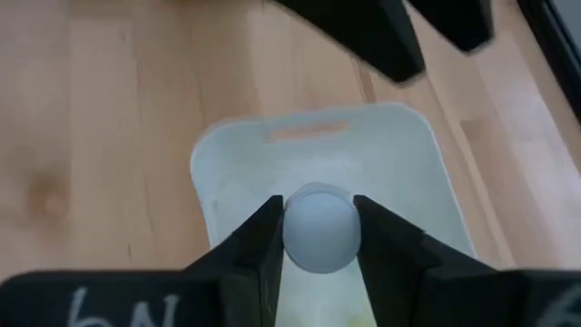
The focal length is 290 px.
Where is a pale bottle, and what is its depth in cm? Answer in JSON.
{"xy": [318, 230], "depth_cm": 9.2}
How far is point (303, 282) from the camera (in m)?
0.206
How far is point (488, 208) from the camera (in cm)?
25.8
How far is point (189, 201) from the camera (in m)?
0.209
